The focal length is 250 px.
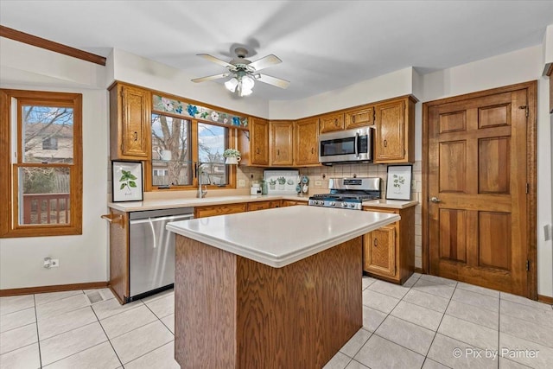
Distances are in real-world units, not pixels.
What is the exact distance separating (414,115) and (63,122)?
164 inches

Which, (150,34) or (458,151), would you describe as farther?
(458,151)

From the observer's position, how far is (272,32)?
2262mm

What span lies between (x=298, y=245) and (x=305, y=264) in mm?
523

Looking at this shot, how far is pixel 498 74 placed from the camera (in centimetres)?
269

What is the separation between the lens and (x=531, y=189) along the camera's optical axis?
2506 millimetres

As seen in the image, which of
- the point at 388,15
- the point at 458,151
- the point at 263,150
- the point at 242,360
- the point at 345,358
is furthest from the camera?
the point at 263,150

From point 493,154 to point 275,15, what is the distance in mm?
2693

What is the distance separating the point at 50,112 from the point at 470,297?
4886 millimetres

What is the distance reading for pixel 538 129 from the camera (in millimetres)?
2475

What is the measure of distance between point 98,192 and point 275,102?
2918mm

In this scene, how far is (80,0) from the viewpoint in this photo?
1890mm

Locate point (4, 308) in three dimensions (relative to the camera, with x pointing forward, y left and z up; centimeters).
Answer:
(229, 250, -114)

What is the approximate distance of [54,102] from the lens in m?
2.74

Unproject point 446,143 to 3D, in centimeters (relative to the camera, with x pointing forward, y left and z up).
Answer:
(302, -206, 49)

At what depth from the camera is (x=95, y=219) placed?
9.16ft

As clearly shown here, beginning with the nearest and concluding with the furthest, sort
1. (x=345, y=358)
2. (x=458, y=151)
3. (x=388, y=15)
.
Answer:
(x=345, y=358) < (x=388, y=15) < (x=458, y=151)

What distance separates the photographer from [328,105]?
3.84 metres

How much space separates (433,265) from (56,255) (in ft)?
14.3

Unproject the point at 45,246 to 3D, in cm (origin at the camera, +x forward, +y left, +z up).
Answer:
(266, 247, -66)

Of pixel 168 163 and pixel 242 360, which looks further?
pixel 168 163

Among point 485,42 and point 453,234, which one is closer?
point 485,42

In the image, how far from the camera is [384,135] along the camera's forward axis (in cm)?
322
